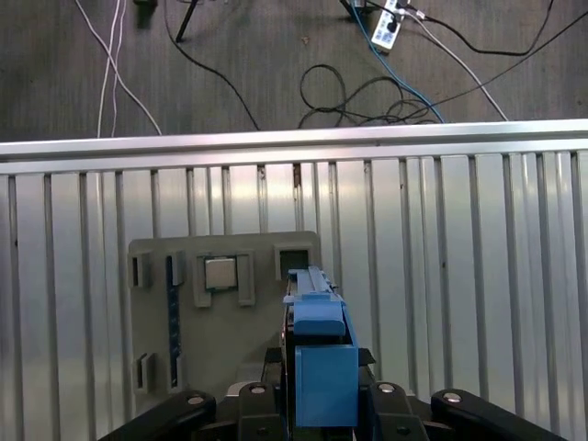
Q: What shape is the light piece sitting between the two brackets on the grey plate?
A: It's roughly square.
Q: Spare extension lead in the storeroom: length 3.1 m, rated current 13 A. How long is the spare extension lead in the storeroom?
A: 3.1 m long
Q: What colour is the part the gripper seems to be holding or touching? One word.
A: Blue
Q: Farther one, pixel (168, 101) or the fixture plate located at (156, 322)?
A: Pixel (168, 101)
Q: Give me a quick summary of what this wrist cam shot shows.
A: A gripper with blue parts is over a grey fixture plate on a ribbed metal table, with loose cables on the floor behind.
